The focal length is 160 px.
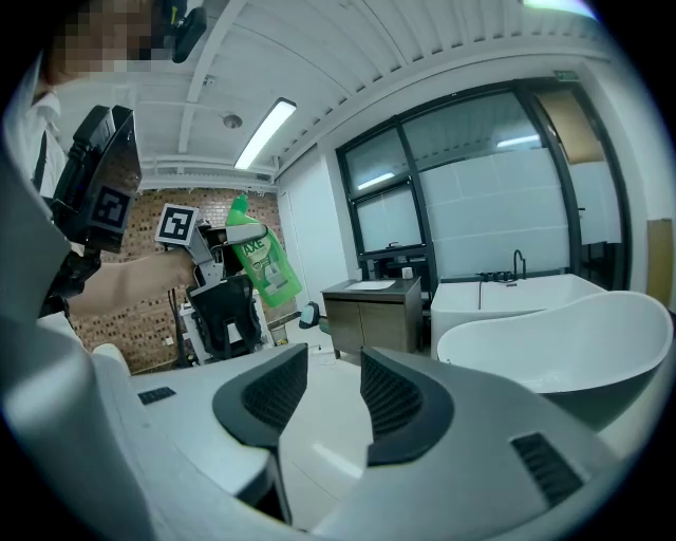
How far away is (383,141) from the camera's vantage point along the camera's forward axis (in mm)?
1651

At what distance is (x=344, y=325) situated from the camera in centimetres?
133.5

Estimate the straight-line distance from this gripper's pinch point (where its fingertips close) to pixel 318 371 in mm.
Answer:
1544

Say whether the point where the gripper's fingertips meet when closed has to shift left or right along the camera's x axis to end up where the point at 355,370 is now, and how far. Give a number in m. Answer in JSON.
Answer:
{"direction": "right", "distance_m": 0.201}

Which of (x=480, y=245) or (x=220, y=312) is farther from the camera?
(x=480, y=245)

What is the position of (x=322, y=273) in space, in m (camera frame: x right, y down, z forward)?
(-0.162, 0.055, 2.283)

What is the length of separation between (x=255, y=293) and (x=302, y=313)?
850 mm

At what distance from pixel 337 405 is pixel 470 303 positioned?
1.42m

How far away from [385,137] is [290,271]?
2.25 m

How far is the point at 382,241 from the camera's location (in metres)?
1.94

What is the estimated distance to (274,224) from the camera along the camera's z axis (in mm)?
2703

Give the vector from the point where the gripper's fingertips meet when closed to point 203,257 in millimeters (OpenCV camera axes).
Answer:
(-201, -72, 106)

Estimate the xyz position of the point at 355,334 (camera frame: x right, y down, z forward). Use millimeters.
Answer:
(180, 545, 1271)

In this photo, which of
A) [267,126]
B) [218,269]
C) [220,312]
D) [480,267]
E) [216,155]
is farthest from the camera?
[216,155]

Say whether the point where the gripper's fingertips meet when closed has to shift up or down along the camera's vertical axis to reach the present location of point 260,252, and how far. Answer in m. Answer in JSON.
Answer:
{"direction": "up", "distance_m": 0.085}

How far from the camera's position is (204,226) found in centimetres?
21.2

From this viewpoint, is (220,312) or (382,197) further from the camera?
(382,197)

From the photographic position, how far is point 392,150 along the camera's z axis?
63.72 inches

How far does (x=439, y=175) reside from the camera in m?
1.36

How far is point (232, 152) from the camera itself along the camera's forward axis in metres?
1.72

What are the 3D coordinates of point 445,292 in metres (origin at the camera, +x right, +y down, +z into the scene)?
(0.997, 0.205, 1.253)

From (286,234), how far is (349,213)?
1224 mm

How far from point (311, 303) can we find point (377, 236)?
1.44m

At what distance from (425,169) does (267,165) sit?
2279 millimetres

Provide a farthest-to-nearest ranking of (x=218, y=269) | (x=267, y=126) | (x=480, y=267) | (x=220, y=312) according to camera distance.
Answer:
1. (x=480, y=267)
2. (x=267, y=126)
3. (x=220, y=312)
4. (x=218, y=269)

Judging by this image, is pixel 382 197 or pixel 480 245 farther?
pixel 382 197

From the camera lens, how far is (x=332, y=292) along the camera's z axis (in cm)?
134.9
